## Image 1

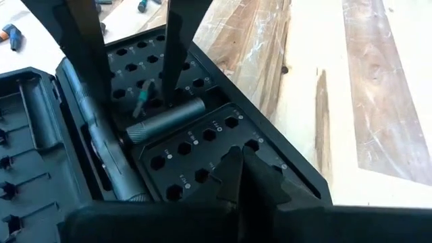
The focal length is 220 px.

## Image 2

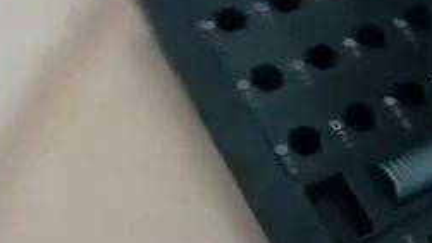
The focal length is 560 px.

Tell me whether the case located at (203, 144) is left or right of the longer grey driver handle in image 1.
right
